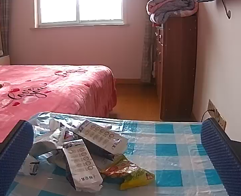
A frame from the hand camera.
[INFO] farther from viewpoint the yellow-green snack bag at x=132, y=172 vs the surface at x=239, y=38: the surface at x=239, y=38
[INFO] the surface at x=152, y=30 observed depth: 262 cm
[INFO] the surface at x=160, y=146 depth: 54 cm
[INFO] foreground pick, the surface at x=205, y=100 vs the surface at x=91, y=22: the surface at x=205, y=100
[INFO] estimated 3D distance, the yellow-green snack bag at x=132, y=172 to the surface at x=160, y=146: 16 cm
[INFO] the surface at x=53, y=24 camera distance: 289 cm
